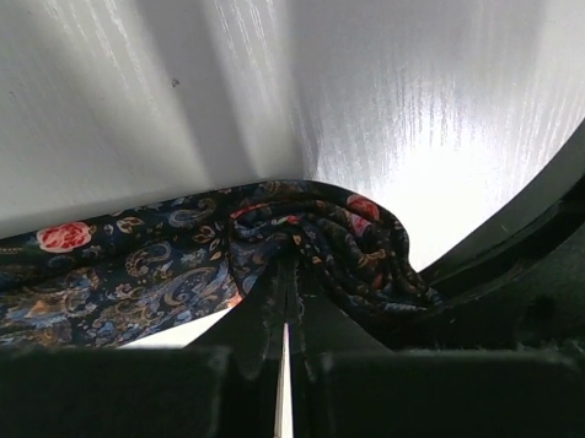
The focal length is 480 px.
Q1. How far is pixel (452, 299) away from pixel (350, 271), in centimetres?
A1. 3.6 cm or so.

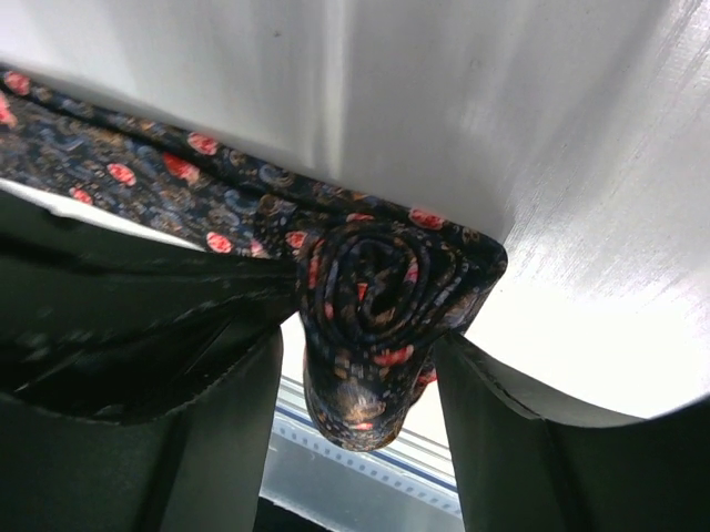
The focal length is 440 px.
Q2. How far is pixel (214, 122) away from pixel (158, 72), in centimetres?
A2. 2.6 cm or so.

